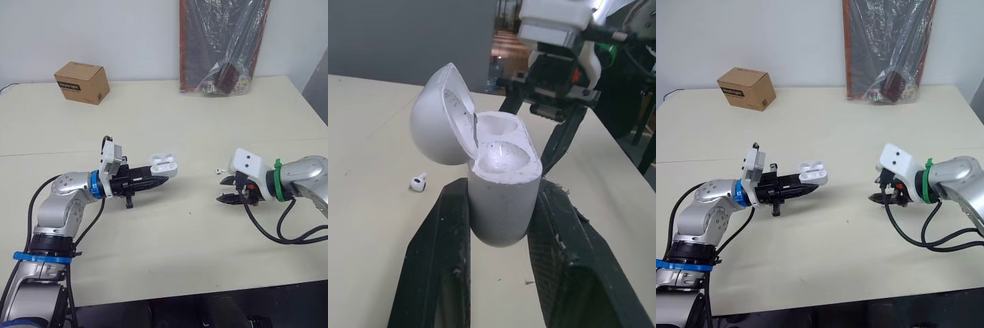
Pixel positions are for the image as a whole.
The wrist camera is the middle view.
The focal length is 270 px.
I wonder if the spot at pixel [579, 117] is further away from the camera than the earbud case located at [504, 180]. yes
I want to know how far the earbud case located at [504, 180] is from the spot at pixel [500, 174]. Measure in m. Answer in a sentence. I'd say 0.002m.
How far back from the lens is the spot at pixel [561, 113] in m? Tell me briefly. Roughly 0.227m.
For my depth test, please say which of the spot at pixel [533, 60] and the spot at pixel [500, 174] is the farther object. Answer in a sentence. The spot at pixel [533, 60], it's more distant.
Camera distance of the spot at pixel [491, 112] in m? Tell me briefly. Maybe 0.091m.
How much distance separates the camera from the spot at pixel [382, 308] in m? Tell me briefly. 0.165m.
